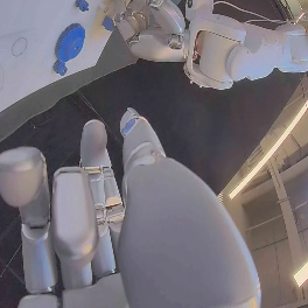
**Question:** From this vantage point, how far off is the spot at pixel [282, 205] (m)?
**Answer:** Approximately 1.927 m

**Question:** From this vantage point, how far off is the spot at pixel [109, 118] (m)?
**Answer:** Approximately 1.089 m

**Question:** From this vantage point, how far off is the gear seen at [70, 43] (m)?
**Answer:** Approximately 0.217 m

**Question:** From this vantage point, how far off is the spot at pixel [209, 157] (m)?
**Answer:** Approximately 1.203 m

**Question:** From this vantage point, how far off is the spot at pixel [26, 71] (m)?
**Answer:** Approximately 0.180 m

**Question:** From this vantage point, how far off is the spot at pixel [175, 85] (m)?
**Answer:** Approximately 1.062 m

